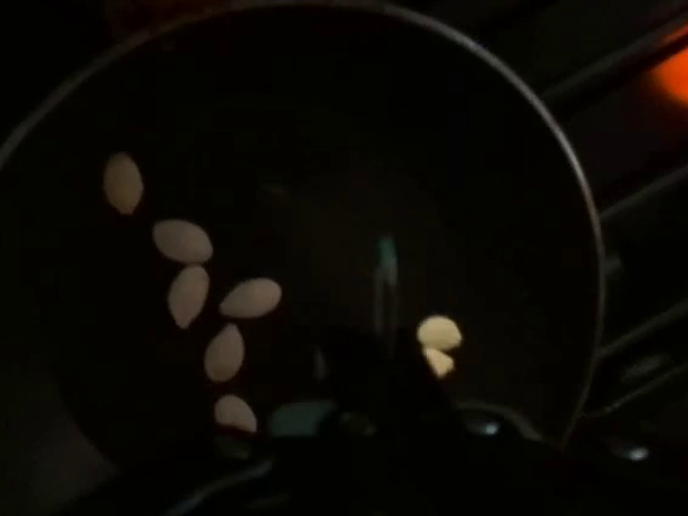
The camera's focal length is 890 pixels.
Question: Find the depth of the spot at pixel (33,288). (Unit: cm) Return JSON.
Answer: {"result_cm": 26.0}

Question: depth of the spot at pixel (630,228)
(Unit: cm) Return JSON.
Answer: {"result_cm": 36.1}

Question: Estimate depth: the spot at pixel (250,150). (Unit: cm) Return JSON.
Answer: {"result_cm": 27.8}

